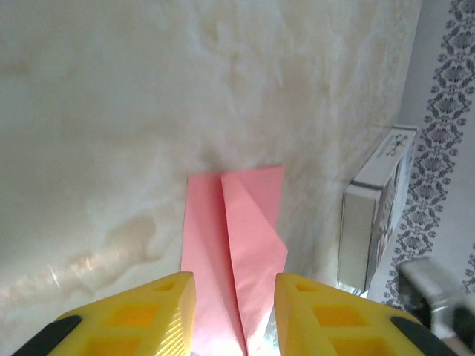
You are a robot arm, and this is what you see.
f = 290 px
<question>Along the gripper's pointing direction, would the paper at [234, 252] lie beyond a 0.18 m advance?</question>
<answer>no</answer>
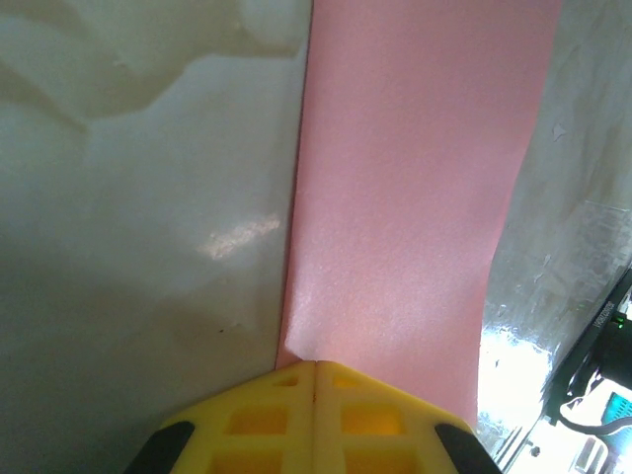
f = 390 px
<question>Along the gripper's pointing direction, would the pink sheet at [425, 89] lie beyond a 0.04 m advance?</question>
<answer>no</answer>
